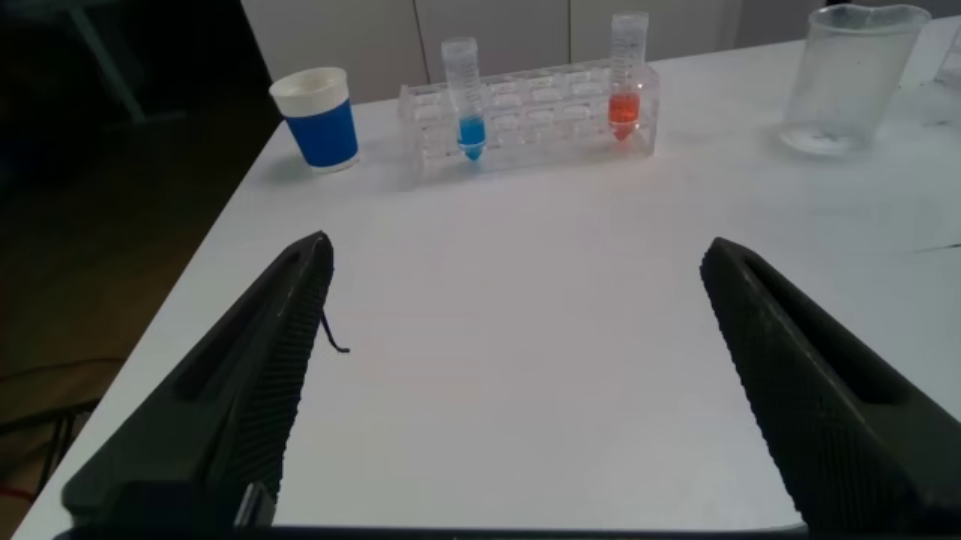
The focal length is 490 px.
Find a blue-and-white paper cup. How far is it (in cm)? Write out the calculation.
Location: (311, 96)
Edges: (306, 71), (322, 172)
Apparent size = sqrt((322 - 306)^2 + (172 - 71)^2) = 102 px
True size: about 10.5 cm
Depth = focal length * true size / apparent size = 490 * 10.5 / 102 = 50.4 cm
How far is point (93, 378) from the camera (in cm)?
143.2
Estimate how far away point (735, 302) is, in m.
0.102
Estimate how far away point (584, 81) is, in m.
0.473
